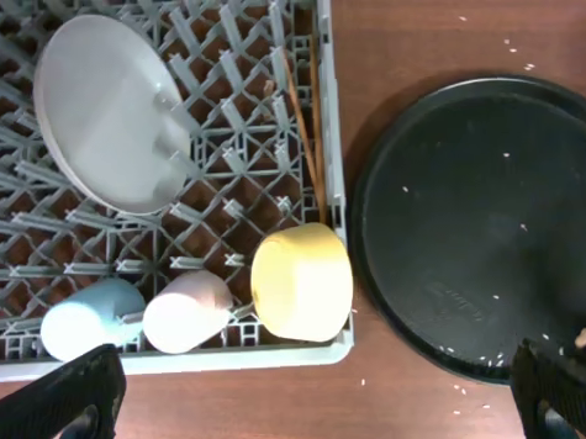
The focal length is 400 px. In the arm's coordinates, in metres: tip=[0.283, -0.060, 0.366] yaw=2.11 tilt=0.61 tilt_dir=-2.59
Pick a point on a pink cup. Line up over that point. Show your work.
Pink cup: at (188, 312)
Where the gripper would land: (320, 307)
Gap right in the image ≈ -0.121 m
Gap up in the image ≈ -0.008 m
Image right, in the arm's axes = (cos(yaw), sin(yaw)) = (cos(2.11), sin(2.11)) = (-0.513, 0.858)
Image up, in the arm's axes = (-sin(yaw), cos(yaw)) = (-0.858, -0.513)
Move = gap right * image right + gap up * image up = -0.121 * (-0.513, 0.858) + (-0.008) * (-0.858, -0.513) = (0.069, -0.100) m
Goal = tip + move = (0.283, -0.060) + (0.069, -0.100) = (0.352, -0.160) m
Distance to move = sqrt(0.069^2 + (-0.100)^2) = 0.121 m
Lined up to begin with (within 0.02 m)? 0.121 >= 0.02, so no
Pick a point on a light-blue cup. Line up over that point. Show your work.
Light-blue cup: at (86, 323)
Where the gripper would land: (320, 307)
Gap right in the image ≈ -0.213 m
Gap up in the image ≈ -0.019 m
Image right, in the arm's axes = (cos(yaw), sin(yaw)) = (cos(2.11), sin(2.11)) = (-0.513, 0.858)
Image up, in the arm's axes = (-sin(yaw), cos(yaw)) = (-0.858, -0.513)
Move = gap right * image right + gap up * image up = -0.213 * (-0.513, 0.858) + (-0.019) * (-0.858, -0.513) = (0.126, -0.173) m
Goal = tip + move = (0.283, -0.060) + (0.126, -0.173) = (0.409, -0.233) m
Distance to move = sqrt(0.126^2 + (-0.173)^2) = 0.214 m
Lined up to begin with (within 0.02 m)? 0.214 >= 0.02, so no
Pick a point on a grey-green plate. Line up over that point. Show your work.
Grey-green plate: at (110, 111)
Where the gripper would land: (320, 307)
Gap right in the image ≈ -0.207 m
Gap up in the image ≈ 0.184 m
Image right, in the arm's axes = (cos(yaw), sin(yaw)) = (cos(2.11), sin(2.11)) = (-0.513, 0.858)
Image up, in the arm's axes = (-sin(yaw), cos(yaw)) = (-0.858, -0.513)
Move = gap right * image right + gap up * image up = -0.207 * (-0.513, 0.858) + 0.184 * (-0.858, -0.513) = (-0.052, -0.272) m
Goal = tip + move = (0.283, -0.060) + (-0.052, -0.272) = (0.231, -0.332) m
Distance to move = sqrt((-0.052)^2 + (-0.272)^2) = 0.277 m
Lined up to begin with (within 0.02 m)? 0.277 >= 0.02, so no
